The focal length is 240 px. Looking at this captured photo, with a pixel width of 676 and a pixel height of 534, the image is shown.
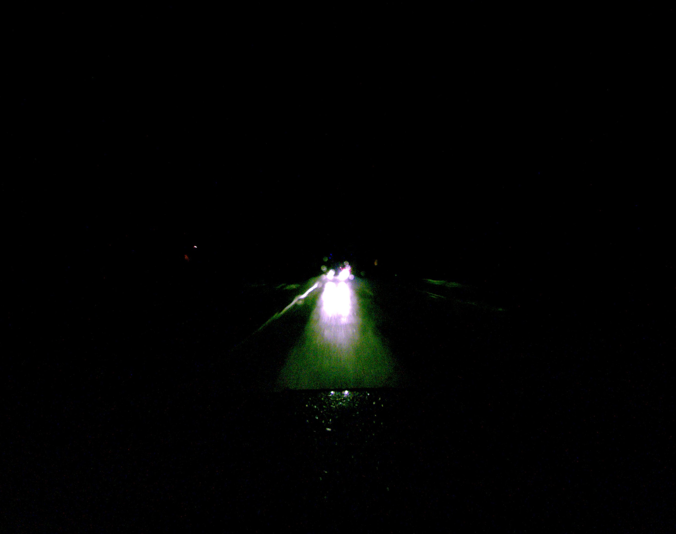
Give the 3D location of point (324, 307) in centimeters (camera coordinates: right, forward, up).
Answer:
(-62, 1003, -158)

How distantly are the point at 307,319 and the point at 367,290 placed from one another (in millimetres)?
8981

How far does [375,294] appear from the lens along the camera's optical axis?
45.8 feet

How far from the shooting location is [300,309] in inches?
378

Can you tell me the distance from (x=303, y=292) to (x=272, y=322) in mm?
7771

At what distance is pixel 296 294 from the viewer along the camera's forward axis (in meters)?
13.8

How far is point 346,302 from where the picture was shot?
11029mm

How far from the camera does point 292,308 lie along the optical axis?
9.73m

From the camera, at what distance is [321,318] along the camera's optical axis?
775 cm

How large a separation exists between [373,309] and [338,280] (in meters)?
19.0

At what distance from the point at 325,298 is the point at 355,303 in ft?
8.06

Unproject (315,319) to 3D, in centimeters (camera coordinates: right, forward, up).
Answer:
(-78, 769, -161)

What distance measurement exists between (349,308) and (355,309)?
0.79 feet

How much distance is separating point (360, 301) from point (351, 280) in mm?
15188

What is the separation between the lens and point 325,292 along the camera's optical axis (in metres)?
15.7

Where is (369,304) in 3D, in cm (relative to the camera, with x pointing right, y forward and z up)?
(132, 1041, -151)

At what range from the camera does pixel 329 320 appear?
7.45m

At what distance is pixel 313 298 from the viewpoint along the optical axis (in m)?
13.2
